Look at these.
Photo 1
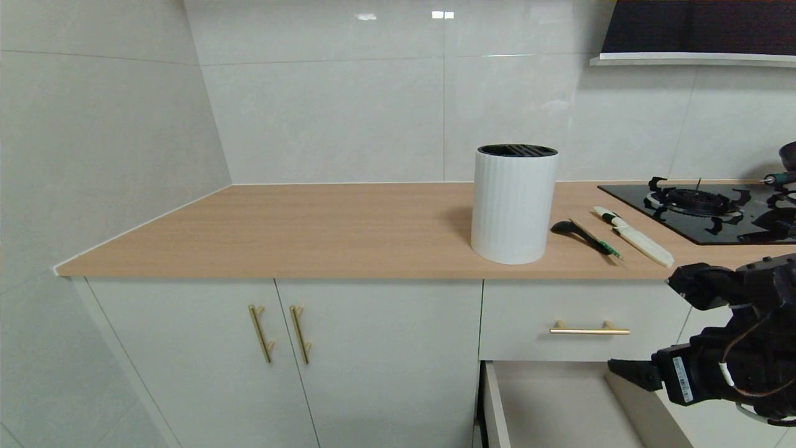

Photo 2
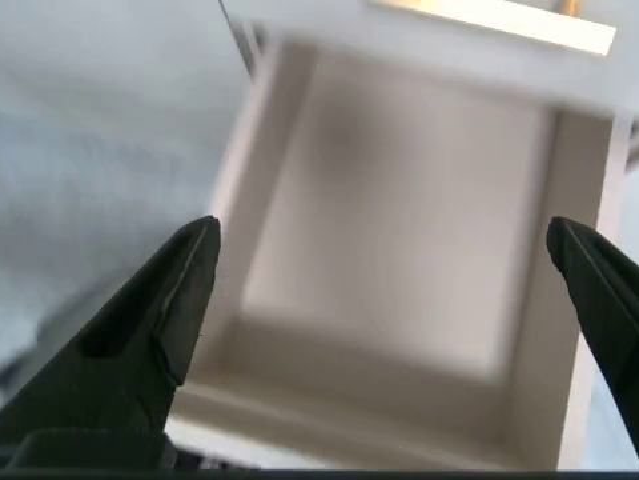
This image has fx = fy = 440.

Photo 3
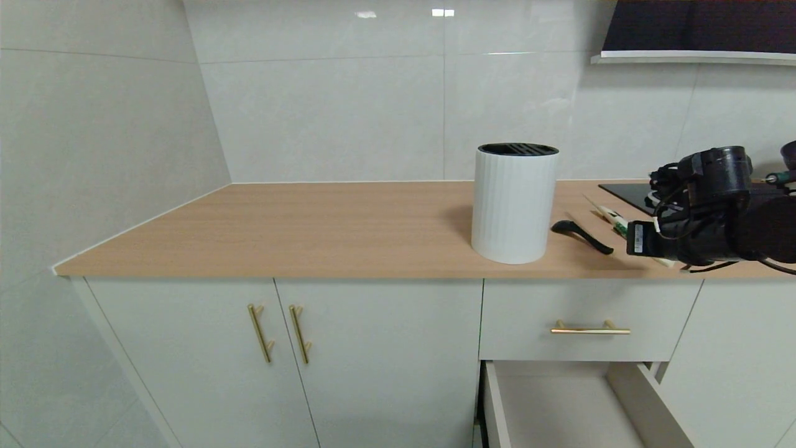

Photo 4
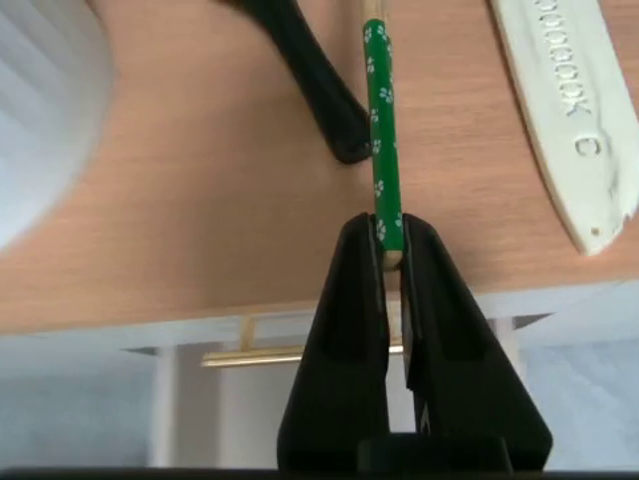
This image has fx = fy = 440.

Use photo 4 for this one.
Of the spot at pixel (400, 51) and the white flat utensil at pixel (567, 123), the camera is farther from the spot at pixel (400, 51).
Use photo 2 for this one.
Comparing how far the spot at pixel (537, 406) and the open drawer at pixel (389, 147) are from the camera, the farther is the open drawer at pixel (389, 147).
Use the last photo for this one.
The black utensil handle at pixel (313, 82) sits 7.9 inches from the camera.
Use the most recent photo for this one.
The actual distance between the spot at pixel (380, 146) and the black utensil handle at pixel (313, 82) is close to 3.4 inches.
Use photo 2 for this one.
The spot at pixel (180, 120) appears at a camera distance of 23.1 inches.
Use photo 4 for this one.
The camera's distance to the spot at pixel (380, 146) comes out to 5.0 inches.
